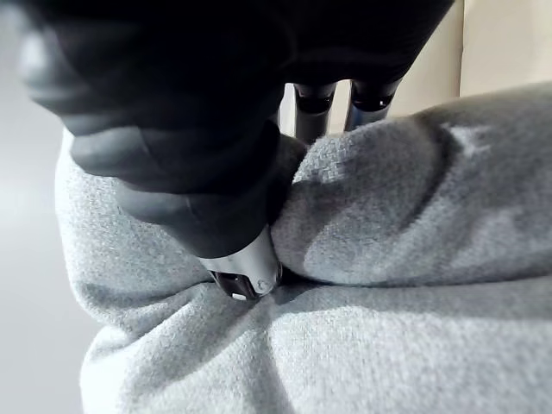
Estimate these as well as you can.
How much is the distance from point x=36, y=51 to point x=376, y=341?
Options: 19.5 cm | 9.4 cm | 40.3 cm
Answer:
9.4 cm
I need to know which is nearer the camera, point x=317, y=129 or point x=171, y=98.
Options: point x=317, y=129 | point x=171, y=98
Answer:
point x=171, y=98
So how far away from us is point x=376, y=62 in this picture?
Options: 3.5 cm | 1.7 cm | 7.2 cm
Answer:
7.2 cm
How far away does point x=356, y=265 sit from the point where this was shot?
Options: 7.5 cm | 4.7 cm
Answer:
7.5 cm
Judge whether point x=183, y=148 lies more than 7.1 cm away from the camera.
Options: Yes | No
Answer:
No
Distance from point x=376, y=62 to point x=171, y=98?
Options: 5.8 cm | 11.1 cm
Answer:
5.8 cm
